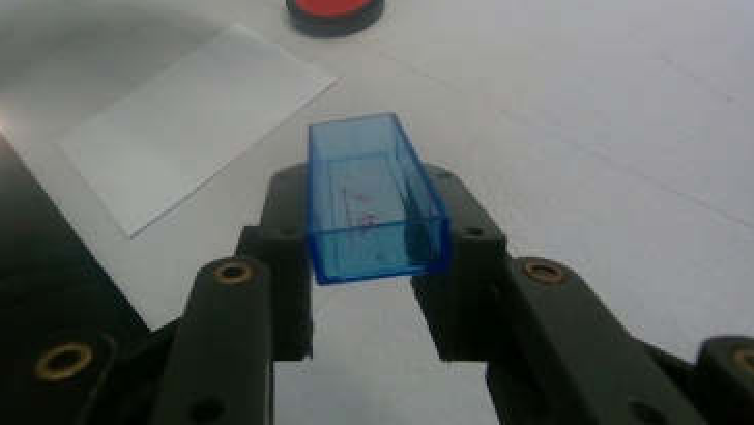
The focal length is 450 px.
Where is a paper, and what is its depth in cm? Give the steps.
Location: (170, 135)
Opposite edges: (94, 189), (286, 51)
Size in the image = sqrt((286 - 94)**2 + (189 - 51)**2) = 236 px
Real size ~ 14.6 cm
Depth = focal length * real size / size in the image = 450 * 14.6 / 236 = 27.8 cm
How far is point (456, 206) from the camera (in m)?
0.084
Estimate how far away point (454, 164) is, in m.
0.226
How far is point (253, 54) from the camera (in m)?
0.305
